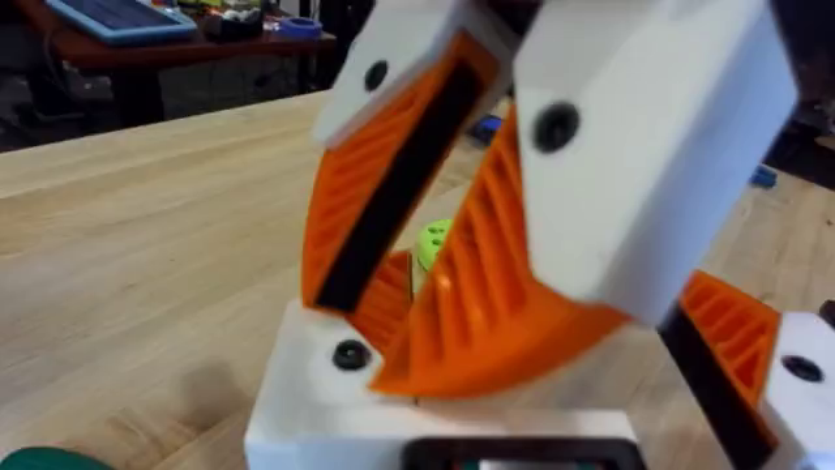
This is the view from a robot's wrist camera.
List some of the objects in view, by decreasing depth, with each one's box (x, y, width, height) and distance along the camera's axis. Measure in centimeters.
blue tape roll: [278, 17, 44, 21], 129.6 cm
blue tablet: [46, 0, 151, 46], 94.7 cm

